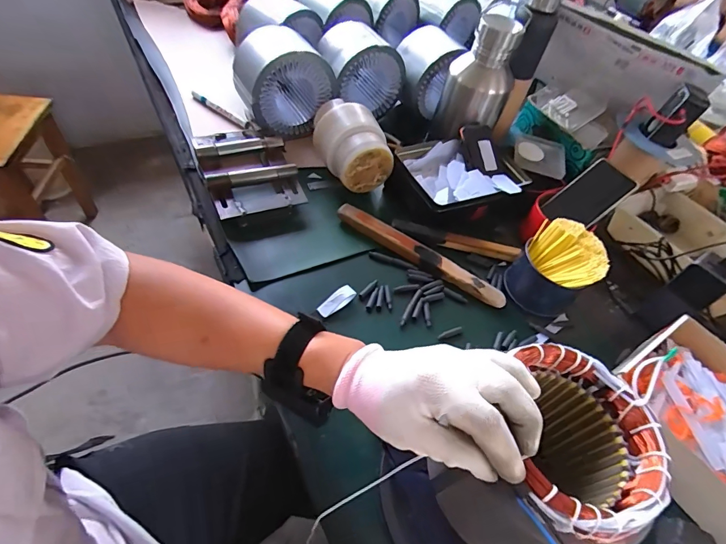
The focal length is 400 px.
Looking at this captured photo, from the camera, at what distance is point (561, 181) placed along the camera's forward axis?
0.773 m

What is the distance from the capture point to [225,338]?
33.6 cm

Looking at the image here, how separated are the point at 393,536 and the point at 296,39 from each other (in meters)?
0.781

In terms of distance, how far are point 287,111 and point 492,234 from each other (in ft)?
1.404

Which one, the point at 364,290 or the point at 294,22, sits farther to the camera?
the point at 294,22

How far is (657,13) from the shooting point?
149.4cm

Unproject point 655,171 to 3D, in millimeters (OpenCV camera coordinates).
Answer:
(558, -192, 771)

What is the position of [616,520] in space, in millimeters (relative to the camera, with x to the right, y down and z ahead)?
(164, 161, 262)

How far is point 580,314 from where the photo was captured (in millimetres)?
609

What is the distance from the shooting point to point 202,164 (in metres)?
0.633

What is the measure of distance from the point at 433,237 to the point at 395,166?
0.134 meters

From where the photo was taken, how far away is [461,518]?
1.201 ft

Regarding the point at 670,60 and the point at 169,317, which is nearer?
the point at 169,317

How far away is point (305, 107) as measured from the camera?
0.737 metres

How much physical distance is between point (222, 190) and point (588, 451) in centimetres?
55.4

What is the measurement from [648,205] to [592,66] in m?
0.298

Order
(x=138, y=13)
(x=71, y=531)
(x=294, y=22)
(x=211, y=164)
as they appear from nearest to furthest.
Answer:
(x=71, y=531), (x=211, y=164), (x=294, y=22), (x=138, y=13)

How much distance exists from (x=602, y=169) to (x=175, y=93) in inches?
32.58

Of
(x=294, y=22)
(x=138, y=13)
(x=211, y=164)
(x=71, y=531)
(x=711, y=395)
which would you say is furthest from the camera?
(x=138, y=13)

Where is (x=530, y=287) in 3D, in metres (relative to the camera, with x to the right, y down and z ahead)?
(0.243, 0.022, 0.587)

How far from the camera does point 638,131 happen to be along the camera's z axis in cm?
72.3

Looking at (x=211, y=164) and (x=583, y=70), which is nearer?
(x=211, y=164)

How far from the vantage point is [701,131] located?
3.371ft
